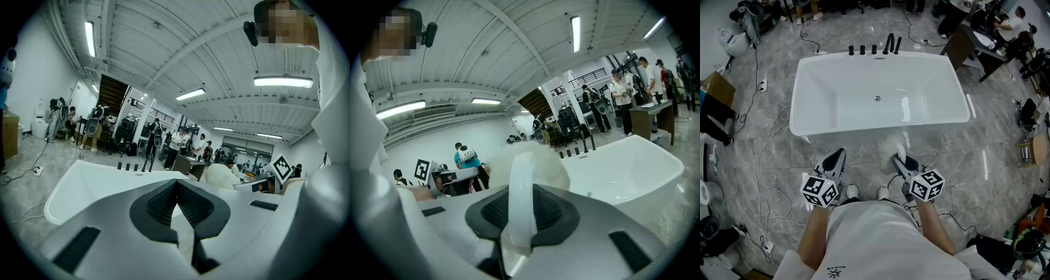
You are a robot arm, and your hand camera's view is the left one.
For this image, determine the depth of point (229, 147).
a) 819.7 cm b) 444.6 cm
b
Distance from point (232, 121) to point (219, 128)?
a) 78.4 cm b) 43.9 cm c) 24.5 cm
a
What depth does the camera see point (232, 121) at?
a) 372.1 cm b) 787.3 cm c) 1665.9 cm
a
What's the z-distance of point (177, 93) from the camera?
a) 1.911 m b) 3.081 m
b
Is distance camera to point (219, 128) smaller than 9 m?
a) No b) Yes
b
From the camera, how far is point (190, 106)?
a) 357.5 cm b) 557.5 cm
a
